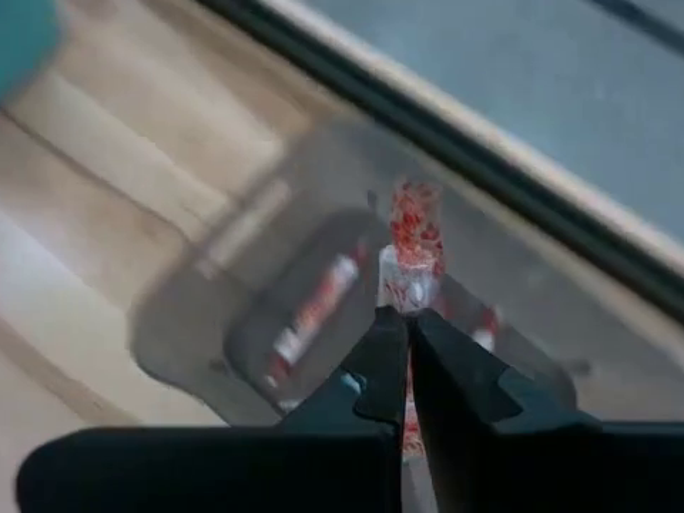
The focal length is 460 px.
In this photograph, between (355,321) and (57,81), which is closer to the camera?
(355,321)

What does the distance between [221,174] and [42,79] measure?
14.3cm

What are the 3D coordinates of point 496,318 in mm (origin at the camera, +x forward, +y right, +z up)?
(252, 86, -34)

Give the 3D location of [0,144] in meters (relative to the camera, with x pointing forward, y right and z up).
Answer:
(0.306, -0.216, 0.071)

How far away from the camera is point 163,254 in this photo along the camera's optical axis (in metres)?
0.281

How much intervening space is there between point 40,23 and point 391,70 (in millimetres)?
220

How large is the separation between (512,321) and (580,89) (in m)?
1.063

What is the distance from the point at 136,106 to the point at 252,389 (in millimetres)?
196

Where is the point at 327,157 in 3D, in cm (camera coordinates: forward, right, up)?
(28.9, -0.9, 6.1)

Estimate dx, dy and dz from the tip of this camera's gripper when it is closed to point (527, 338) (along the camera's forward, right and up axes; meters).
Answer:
(0.141, 0.085, -0.027)

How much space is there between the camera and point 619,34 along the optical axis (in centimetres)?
112.4

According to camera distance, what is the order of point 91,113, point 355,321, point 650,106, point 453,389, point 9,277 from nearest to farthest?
point 453,389 < point 355,321 < point 9,277 < point 91,113 < point 650,106

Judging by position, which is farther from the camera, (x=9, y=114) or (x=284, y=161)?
(x=9, y=114)

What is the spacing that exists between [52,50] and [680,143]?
48.80 inches

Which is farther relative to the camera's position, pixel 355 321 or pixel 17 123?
pixel 17 123

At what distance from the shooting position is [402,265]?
0.117 m

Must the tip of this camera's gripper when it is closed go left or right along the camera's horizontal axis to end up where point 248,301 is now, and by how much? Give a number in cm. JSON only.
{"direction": "left", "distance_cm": 7.1}

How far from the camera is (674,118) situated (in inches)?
41.69

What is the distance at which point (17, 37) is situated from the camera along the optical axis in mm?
288

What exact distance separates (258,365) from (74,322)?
11.0 centimetres

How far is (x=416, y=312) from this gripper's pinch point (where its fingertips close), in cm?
0.8

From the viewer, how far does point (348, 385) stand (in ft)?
0.225

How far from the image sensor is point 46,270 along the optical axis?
284 mm

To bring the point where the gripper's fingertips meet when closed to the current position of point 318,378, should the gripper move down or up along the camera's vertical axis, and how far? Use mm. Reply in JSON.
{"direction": "down", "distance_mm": 48}

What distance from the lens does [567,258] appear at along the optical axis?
0.260m

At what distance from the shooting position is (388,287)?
11.8cm

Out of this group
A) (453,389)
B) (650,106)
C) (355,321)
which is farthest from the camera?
(650,106)
